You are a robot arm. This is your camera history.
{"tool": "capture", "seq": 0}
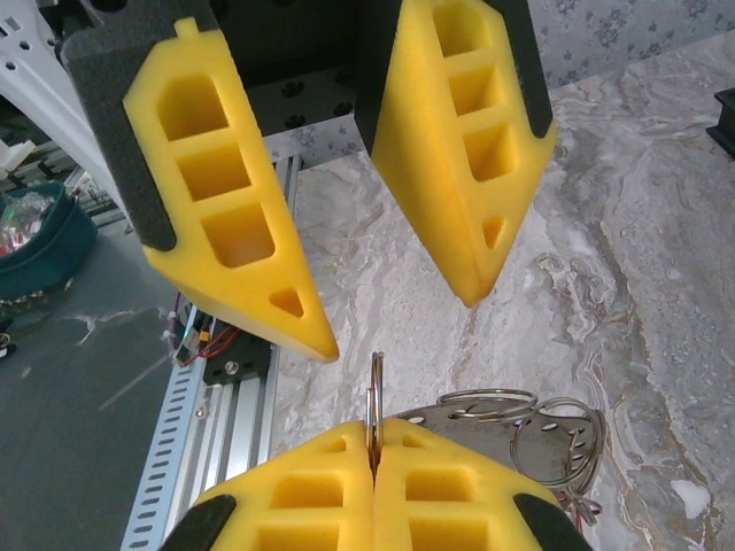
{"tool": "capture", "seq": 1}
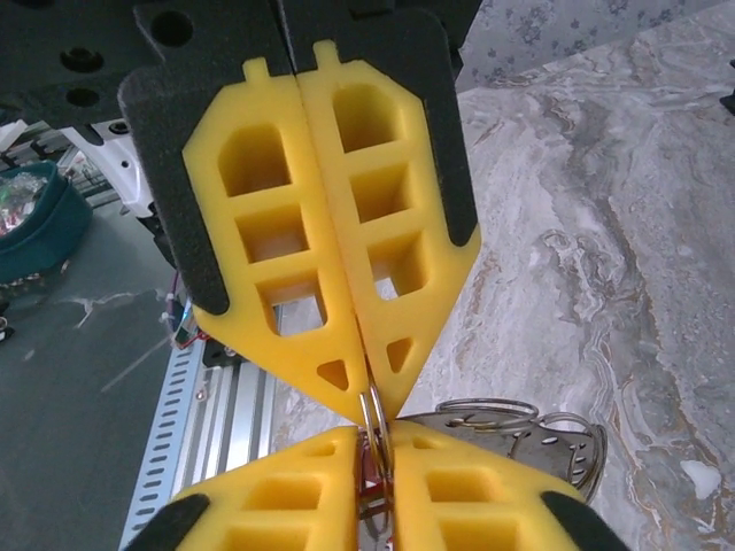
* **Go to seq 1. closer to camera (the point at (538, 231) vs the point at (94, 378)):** point at (538, 231)
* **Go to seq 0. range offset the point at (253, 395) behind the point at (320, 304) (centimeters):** 35
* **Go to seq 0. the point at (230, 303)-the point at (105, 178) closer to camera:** point at (230, 303)
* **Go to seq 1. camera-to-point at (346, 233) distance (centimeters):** 7
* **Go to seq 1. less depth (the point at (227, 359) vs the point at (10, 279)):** point at (227, 359)
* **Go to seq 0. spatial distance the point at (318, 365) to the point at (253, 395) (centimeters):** 7
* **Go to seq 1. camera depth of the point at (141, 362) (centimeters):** 49
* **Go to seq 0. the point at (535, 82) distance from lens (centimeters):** 9
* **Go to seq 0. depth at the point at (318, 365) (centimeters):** 43
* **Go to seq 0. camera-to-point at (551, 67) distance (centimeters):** 65
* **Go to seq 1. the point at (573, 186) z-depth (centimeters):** 44
